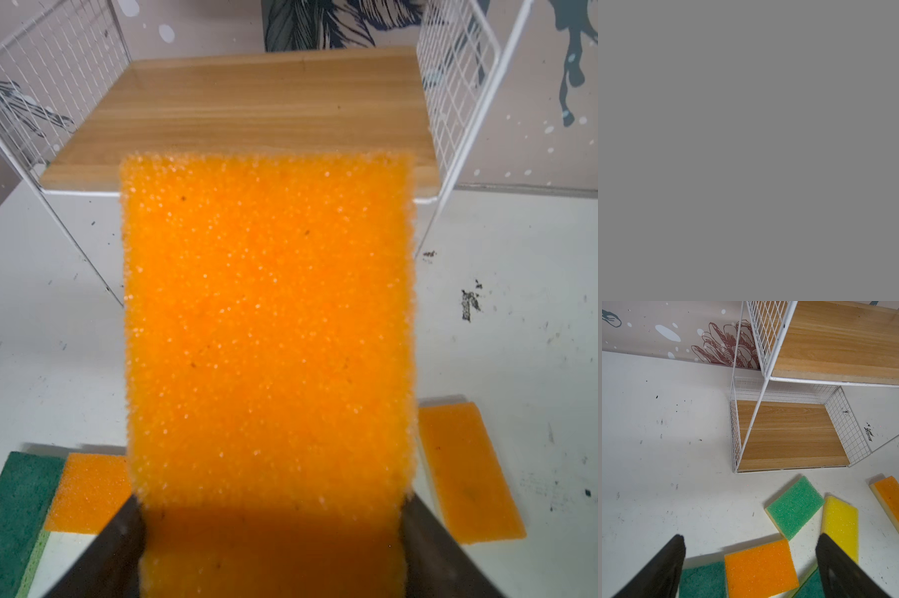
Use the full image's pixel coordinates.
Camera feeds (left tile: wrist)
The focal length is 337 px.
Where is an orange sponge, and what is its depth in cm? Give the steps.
Pixel: (267, 320)
Opposite edges: (126, 378), (415, 373)
Apparent size = √((415 − 126)² + (378 − 373)²) = 289 px
Real size ≈ 6.7 cm
Distance = focal length × real size ÷ apparent size = 337 × 6.7 ÷ 289 = 7.8 cm
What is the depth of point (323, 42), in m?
0.490
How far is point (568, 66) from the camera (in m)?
0.452
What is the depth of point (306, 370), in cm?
7.7
